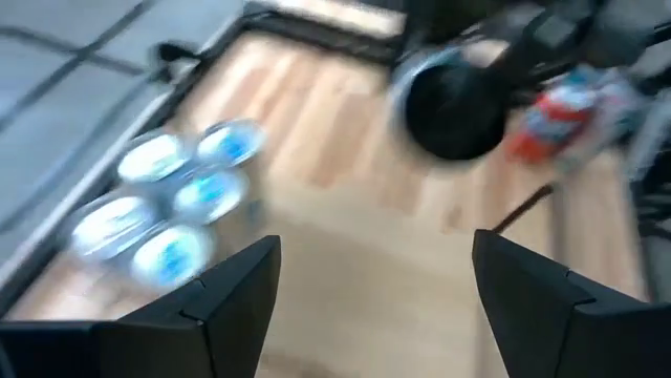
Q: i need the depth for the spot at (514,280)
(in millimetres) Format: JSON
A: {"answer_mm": 81}
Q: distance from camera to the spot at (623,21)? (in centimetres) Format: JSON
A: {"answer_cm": 18.6}
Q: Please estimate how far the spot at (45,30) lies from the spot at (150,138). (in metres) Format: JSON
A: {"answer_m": 2.337}
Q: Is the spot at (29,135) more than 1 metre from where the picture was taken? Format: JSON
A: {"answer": true}
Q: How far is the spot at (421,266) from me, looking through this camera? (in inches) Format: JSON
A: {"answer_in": 15.7}
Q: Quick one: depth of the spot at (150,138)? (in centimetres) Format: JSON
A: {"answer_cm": 30.8}
